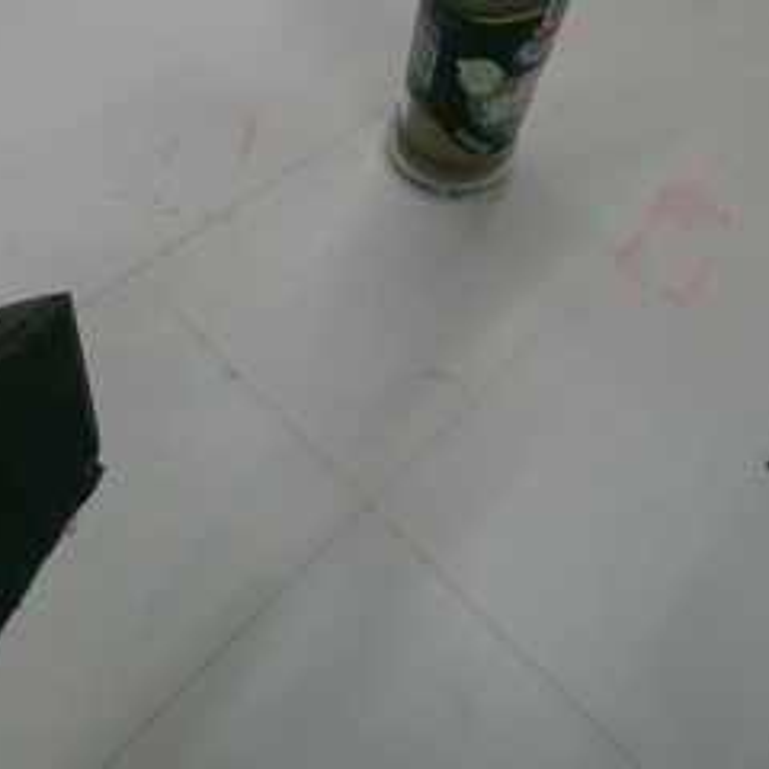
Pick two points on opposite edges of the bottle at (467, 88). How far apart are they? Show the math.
True span ≈ 3.5 cm
Edges: (407, 74), (525, 102)
Span in pixels = sqrt((525 - 407)^2 + (102 - 74)^2) = 121 px
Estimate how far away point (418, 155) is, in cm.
21.2
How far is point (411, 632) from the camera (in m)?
0.158
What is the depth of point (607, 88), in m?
0.255
